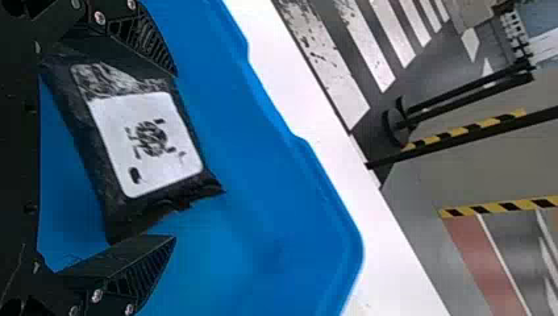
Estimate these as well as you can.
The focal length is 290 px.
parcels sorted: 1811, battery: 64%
how about the labelled packet seen at [144, 141], is it farther than 8 centimeters from the camera
Yes or no?
=> yes
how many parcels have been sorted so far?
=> 1811 parcels
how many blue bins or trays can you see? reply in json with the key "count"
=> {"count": 1}
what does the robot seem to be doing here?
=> picking up or placing a package
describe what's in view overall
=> a dark plastic packet with a white label sits between black gripper fingers over a blue container. the container is on a white surface, and beyond it there's a grey floor with black and yellow striped markings.
